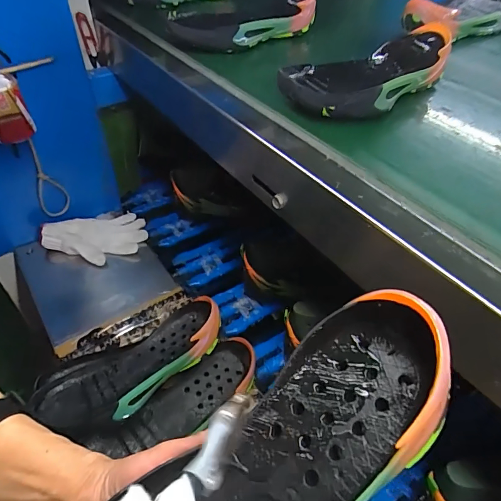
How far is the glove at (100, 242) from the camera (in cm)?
81.9
